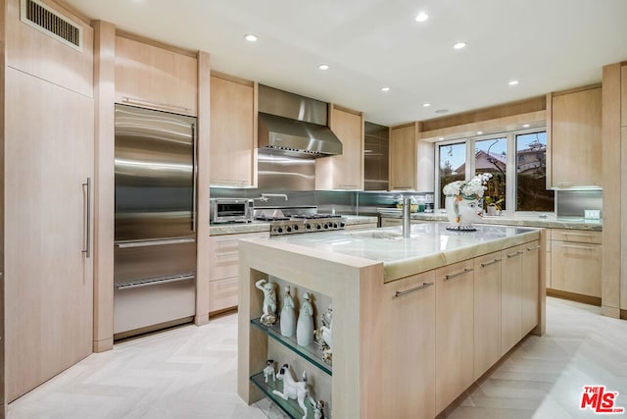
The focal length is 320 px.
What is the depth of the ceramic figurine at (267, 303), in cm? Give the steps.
Endpoints: (264, 279), (270, 325)
Physical span ≈ 26.0 cm
Span in pixels = √((270 − 264)² + (325 − 279)²) = 46 px
Depth = focal length × physical span / span in pixels = 320 × 26.0 / 46 = 180.9 cm
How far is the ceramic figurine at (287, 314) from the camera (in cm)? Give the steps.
Endpoints: (288, 285), (288, 337)
Physical span ≈ 26.6 cm
Span in pixels = 337 − 285 = 52 px
Depth = focal length × physical span / span in pixels = 320 × 26.6 / 52 = 163.7 cm
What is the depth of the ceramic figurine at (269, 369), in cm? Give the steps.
Endpoints: (268, 359), (268, 382)
Physical span ≈ 13.2 cm
Span in pixels = 382 − 359 = 23 px
Depth = focal length × physical span / span in pixels = 320 × 13.2 / 23 = 183.7 cm
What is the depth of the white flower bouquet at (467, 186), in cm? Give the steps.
Endpoints: (442, 190), (492, 176)
Physical span ≈ 39.5 cm
Span in pixels = √((492 − 442)² + (190 − 176)²) = 52 px
Depth = focal length × physical span / span in pixels = 320 × 39.5 / 52 = 243.1 cm
